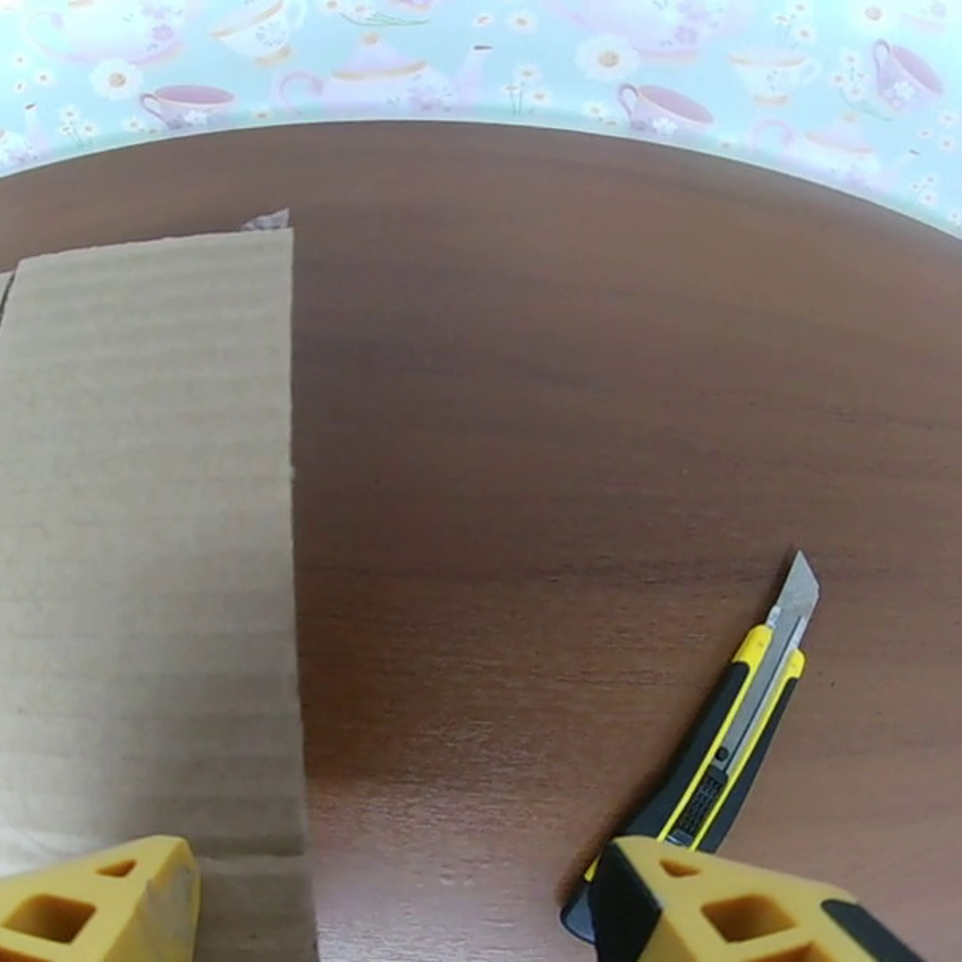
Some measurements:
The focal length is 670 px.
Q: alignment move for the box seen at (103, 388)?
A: left by 59 millimeters, then up by 57 millimeters
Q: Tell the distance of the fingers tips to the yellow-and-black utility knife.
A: approximately 173 millimeters
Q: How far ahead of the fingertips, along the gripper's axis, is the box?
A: approximately 54 millimeters
